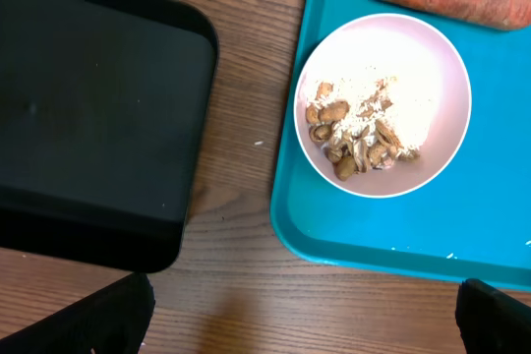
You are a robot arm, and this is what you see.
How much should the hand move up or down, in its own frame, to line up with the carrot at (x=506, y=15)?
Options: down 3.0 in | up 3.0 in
up 3.0 in
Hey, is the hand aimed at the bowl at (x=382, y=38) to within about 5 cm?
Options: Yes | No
No
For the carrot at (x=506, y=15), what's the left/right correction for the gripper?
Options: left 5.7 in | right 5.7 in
right 5.7 in
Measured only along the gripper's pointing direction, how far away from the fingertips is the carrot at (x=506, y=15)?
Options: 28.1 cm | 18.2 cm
18.2 cm
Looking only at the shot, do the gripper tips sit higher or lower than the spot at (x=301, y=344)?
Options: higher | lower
higher
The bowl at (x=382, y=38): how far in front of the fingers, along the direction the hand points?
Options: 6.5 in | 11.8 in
6.5 in
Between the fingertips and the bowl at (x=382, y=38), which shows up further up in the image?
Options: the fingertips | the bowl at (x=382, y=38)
the bowl at (x=382, y=38)
